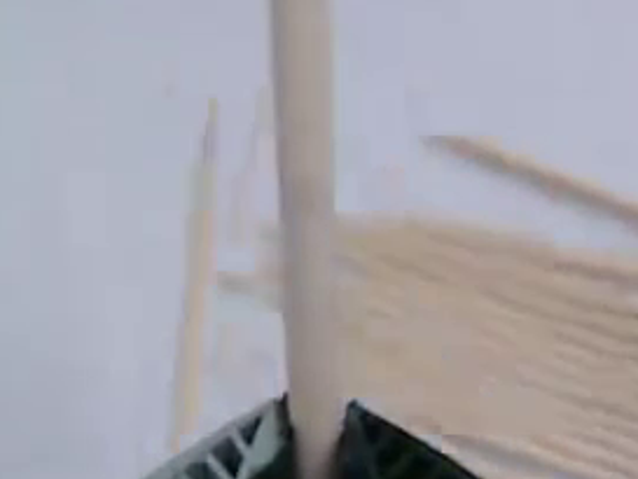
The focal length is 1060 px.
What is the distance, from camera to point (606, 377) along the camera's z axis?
34.1 centimetres

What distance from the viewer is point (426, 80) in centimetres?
38.1

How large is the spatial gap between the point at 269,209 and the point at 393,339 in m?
0.07

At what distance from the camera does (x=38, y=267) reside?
415 mm

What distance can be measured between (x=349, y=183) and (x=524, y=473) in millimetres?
118

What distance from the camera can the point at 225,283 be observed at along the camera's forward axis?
0.40 m

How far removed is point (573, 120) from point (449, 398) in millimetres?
105

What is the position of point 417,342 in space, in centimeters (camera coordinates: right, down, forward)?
(3.4, 3.5, 36.2)

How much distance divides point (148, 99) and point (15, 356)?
0.11 m

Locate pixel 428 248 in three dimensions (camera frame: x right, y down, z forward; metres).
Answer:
(0.038, 0.003, 0.368)

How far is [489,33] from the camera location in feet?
1.24

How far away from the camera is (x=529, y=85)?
0.37m

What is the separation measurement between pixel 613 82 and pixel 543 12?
36 millimetres

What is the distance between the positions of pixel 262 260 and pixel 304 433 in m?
0.26

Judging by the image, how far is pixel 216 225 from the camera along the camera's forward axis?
0.40 m

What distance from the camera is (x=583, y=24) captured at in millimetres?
369

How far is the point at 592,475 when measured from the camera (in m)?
0.33

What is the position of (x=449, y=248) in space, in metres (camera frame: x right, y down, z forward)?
(0.045, 0.003, 0.366)
